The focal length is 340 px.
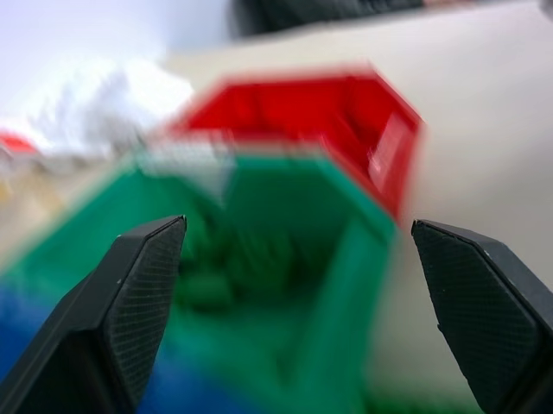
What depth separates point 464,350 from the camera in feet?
0.246

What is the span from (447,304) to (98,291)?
0.256ft

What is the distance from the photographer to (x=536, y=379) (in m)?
0.058

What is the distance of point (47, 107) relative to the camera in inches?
21.35

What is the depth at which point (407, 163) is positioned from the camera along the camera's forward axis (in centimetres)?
24.2

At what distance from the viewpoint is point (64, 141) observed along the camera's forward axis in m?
0.466

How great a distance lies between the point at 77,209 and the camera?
0.200m

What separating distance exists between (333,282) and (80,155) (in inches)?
17.35

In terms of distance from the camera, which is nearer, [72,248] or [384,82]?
[72,248]

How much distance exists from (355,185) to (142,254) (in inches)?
5.58

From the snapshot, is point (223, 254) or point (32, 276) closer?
point (32, 276)

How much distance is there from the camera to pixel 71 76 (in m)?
0.569

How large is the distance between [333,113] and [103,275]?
0.269 m

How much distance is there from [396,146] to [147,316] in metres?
0.221

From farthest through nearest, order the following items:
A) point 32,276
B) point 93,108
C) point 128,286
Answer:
point 93,108 → point 32,276 → point 128,286

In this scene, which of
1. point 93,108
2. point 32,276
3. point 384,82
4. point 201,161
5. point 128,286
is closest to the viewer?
point 128,286

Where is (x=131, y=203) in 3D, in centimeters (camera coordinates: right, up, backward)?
(-9.4, 0.4, -22.2)

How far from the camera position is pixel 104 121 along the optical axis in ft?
1.600

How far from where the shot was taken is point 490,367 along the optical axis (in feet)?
0.219

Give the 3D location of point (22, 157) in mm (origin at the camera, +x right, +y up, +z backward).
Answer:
(-354, 72, -471)

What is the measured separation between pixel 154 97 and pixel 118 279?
480 mm

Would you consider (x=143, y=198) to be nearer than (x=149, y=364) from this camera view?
No

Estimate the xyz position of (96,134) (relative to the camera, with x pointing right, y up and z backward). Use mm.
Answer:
(-249, 103, -471)
